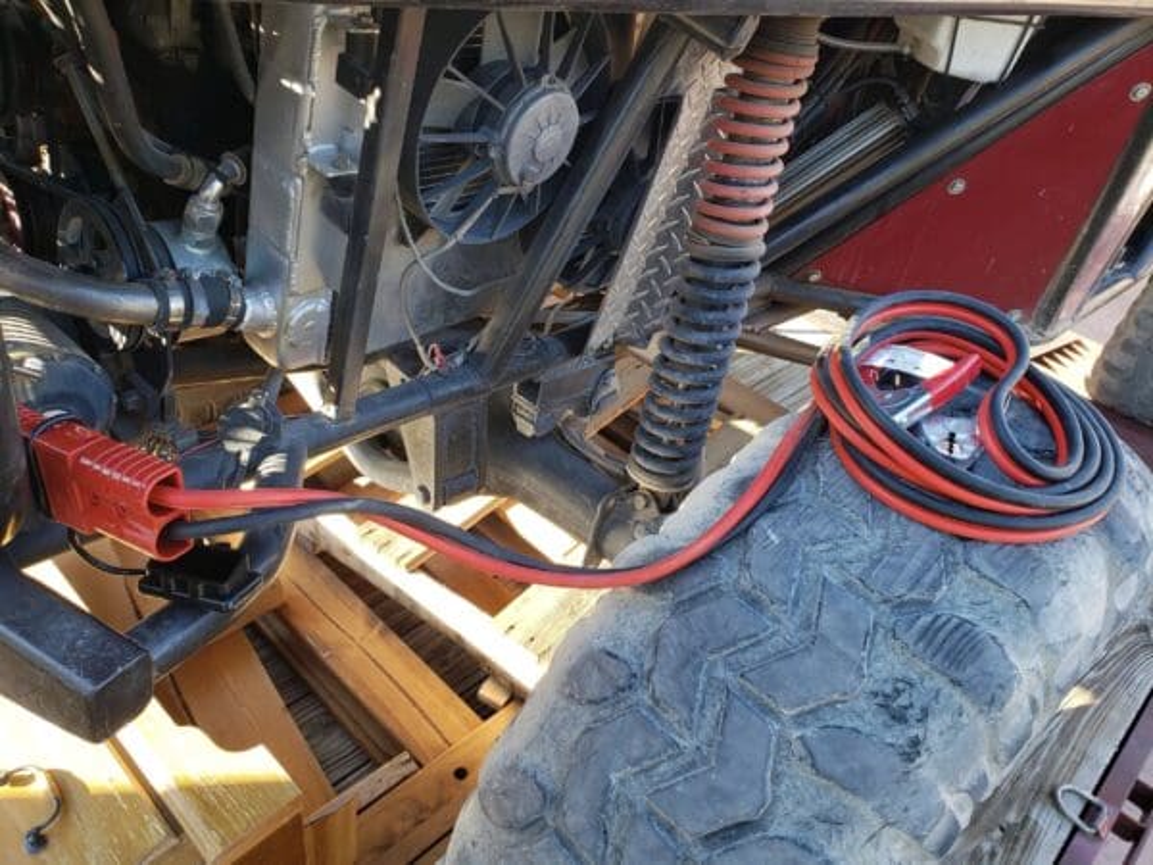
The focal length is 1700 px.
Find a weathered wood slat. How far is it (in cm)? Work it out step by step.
Pixel: (427, 600)
Edge pixels: (308, 521), (539, 677)
Apparent size = sqrt((539 - 308)**2 + (677 - 521)**2) = 279 px
Physical size ~ 34.4 cm
Distance = focal length * physical size / apparent size = 1700 * 34.4 / 279 = 209.6 cm
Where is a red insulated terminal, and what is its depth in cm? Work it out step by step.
Pixel: (104, 485)
Edge pixels: (20, 421), (189, 548)
Apparent size = sqrt((189 - 20)**2 + (548 - 421)**2) = 211 px
Physical size ~ 16.4 cm
Distance = focal length * physical size / apparent size = 1700 * 16.4 / 211 = 132.1 cm
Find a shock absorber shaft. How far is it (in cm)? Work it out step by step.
Pixel: (721, 248)
Edge pixels: (656, 491), (790, 18)
Apparent size = sqrt((790 - 656)**2 + (491 - 18)**2) = 492 px
Physical size ~ 46.4 cm
Distance = focal length * physical size / apparent size = 1700 * 46.4 / 492 = 160.3 cm
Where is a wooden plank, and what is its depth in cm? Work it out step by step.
Pixel: (214, 681)
Edge pixels: (62, 556), (331, 787)
Apparent size = sqrt((331 - 62)**2 + (787 - 556)**2) = 355 px
Physical size ~ 39.5 cm
Distance = focal length * physical size / apparent size = 1700 * 39.5 / 355 = 189.2 cm
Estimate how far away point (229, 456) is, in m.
1.487
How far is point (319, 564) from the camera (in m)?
2.140
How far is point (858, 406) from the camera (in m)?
1.402
